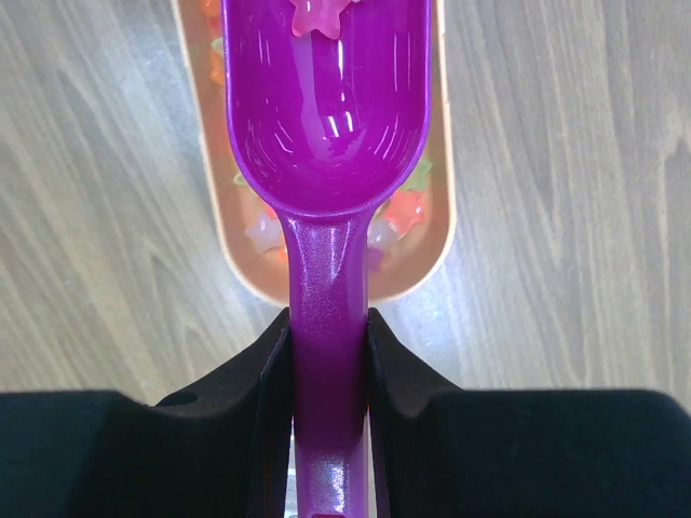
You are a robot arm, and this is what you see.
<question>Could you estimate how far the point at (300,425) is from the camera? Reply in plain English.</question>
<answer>The depth is 0.124 metres.</answer>
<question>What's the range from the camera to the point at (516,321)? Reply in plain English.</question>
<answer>Somewhere near 0.241 metres.</answer>
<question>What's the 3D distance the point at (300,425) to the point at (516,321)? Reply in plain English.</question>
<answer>I'd say 0.161 metres.</answer>
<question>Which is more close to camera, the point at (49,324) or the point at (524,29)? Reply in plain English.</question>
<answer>The point at (524,29) is the nearer one.</answer>
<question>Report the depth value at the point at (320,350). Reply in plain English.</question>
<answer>I'd estimate 0.119 metres.</answer>
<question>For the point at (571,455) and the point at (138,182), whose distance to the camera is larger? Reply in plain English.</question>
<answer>The point at (138,182) is deeper.</answer>
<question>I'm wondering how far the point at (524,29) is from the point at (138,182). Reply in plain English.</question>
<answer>I get 0.206 metres.</answer>
